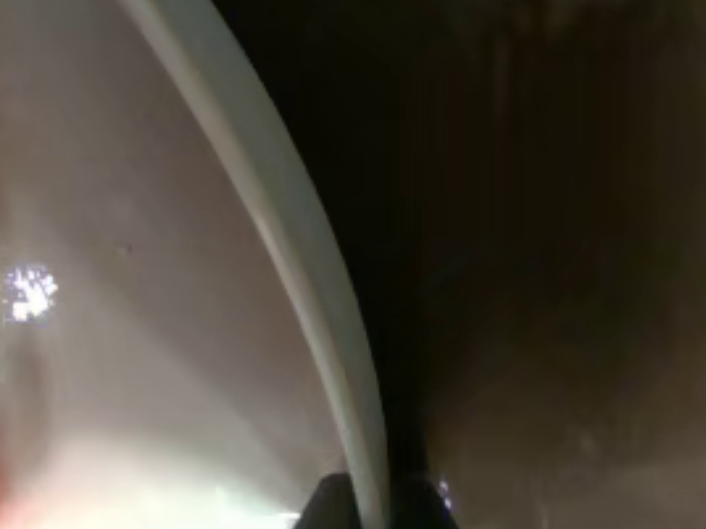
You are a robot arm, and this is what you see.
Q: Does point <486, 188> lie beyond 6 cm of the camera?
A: Yep
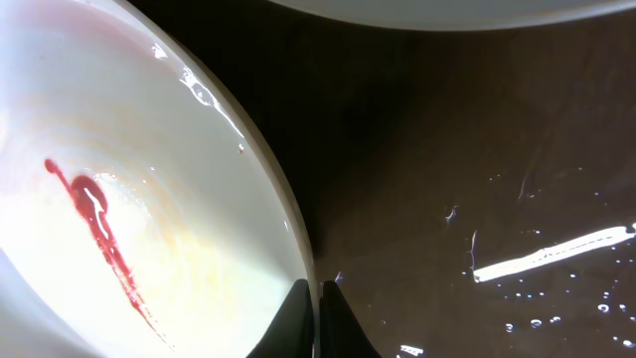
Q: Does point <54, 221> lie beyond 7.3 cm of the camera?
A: Yep
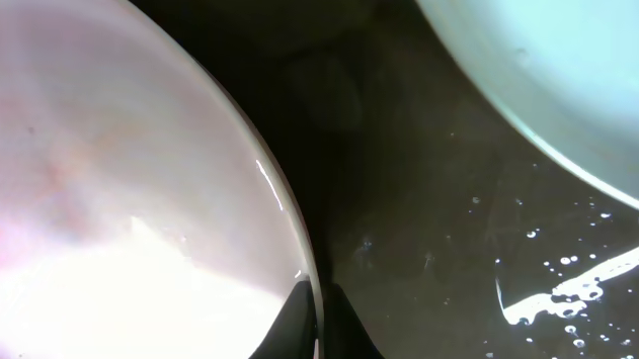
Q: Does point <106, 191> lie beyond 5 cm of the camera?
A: Yep
